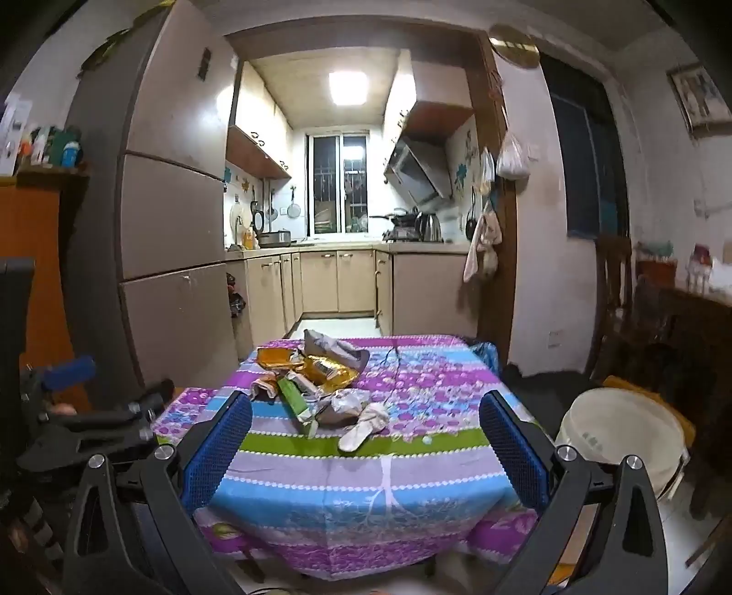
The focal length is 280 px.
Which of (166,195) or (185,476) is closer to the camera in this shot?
(185,476)

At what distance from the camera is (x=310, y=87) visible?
6.440ft

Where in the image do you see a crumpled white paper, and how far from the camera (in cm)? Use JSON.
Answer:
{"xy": [366, 426], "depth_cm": 38.7}

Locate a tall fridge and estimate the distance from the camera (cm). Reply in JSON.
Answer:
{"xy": [174, 206], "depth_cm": 68.6}

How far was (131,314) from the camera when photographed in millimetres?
544

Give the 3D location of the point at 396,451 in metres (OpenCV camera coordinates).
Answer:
(0.044, 0.193, 0.353)

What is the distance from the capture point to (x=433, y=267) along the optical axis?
4.853ft

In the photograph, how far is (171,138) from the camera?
585mm

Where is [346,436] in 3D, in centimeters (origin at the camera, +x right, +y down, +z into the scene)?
(-2.6, 17.7, 37.2)

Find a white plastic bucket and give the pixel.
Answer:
(618, 440)

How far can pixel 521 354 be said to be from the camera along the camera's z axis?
1309mm

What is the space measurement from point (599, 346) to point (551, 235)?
764 mm

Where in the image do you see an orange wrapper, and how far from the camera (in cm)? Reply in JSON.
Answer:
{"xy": [275, 357], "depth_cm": 52.5}

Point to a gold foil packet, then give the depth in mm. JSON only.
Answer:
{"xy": [327, 369], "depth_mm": 483}

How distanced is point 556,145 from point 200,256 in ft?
5.86

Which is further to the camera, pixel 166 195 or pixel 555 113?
pixel 555 113

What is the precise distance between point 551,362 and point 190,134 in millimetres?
2001

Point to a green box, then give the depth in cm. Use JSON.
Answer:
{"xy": [293, 396], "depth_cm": 43.8}

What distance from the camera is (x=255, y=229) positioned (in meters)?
2.74

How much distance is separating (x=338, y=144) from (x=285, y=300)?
2.20m

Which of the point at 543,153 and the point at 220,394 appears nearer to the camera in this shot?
the point at 220,394

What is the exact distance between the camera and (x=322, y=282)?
3029 mm

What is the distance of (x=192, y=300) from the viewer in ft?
2.74
